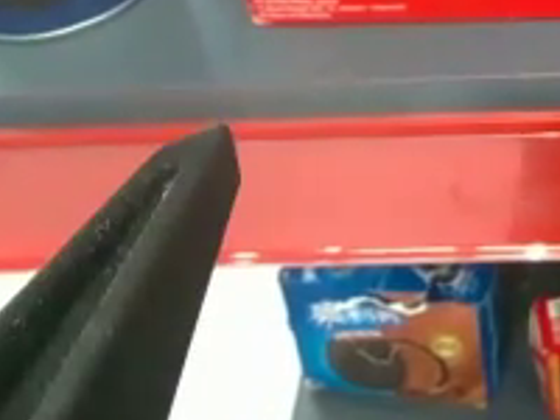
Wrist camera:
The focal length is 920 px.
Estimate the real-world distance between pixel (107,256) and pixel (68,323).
0.4 in.
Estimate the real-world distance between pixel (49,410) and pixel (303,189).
4.9 in.
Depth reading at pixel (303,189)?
8.2 in.
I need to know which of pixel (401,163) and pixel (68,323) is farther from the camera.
Pixel (401,163).
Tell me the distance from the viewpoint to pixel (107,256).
4.2 in.
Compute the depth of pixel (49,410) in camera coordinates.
3.4 in.
